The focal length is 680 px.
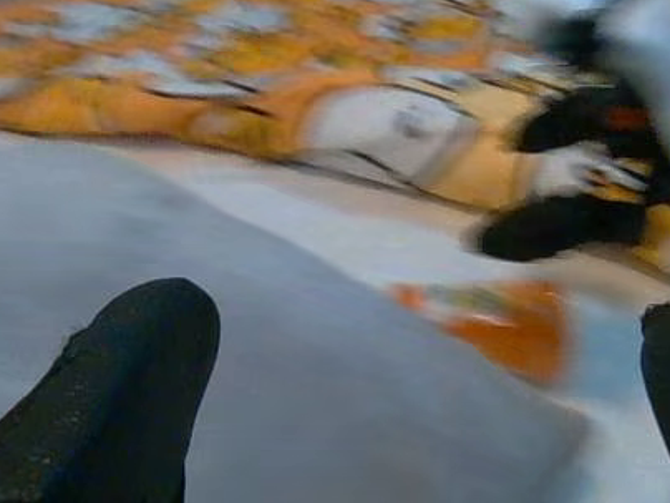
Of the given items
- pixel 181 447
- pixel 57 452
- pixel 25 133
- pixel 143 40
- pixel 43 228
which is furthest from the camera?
pixel 143 40

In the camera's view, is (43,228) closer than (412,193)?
Yes

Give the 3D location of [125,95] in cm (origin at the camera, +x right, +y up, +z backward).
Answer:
(-20.6, 15.3, -67.6)

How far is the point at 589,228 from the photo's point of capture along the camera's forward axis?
11.56 inches

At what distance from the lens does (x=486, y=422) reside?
252mm

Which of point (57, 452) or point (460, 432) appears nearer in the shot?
point (57, 452)

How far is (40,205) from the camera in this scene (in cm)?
30.0

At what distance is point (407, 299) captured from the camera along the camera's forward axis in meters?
0.395

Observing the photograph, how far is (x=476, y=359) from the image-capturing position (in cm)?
28.1

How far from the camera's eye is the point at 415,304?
0.388 metres

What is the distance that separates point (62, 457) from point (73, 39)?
38.81 inches

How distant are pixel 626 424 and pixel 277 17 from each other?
2.521 ft

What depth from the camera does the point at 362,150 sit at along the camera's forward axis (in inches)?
21.68

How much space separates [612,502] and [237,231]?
22.3 centimetres

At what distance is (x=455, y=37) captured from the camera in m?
0.815

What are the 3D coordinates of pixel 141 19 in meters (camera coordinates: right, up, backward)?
(-0.279, 0.336, -0.995)

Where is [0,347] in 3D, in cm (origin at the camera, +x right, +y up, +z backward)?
(-11.4, -3.3, -23.5)

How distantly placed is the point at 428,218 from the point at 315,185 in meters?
0.111

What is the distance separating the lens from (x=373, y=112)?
0.552 metres

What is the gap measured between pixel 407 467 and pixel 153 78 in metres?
0.561

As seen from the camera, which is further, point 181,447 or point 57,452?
point 181,447

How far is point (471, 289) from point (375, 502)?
7.62 inches

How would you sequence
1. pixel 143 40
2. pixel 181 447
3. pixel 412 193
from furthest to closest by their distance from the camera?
pixel 143 40
pixel 412 193
pixel 181 447
